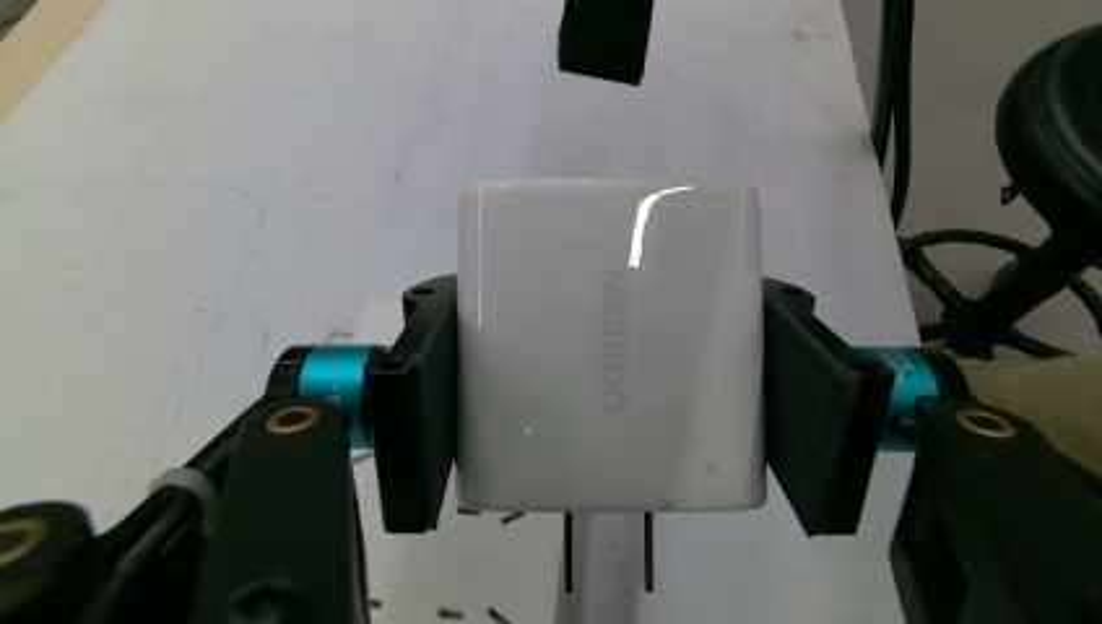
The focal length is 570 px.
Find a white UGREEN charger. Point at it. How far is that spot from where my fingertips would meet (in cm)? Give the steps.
Where the fingertips would meet: at (599, 349), depth ≈ 11.4 cm
White UGREEN charger: at (609, 266), depth ≈ 7.8 cm
Ahead = object depth - fingertip depth = 7.8 - 11.4 = -3.6 cm
Right of the fingertips ≈ -0.2 cm
Down from the fingertips ≈ -1.4 cm
Total distance = √(ahead² + right² + down²) = √((-3.6)² + (-0.2)² + (-1.4)²) = 3.9 cm
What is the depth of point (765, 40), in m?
0.321
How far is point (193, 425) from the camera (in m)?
0.232
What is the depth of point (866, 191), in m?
0.262
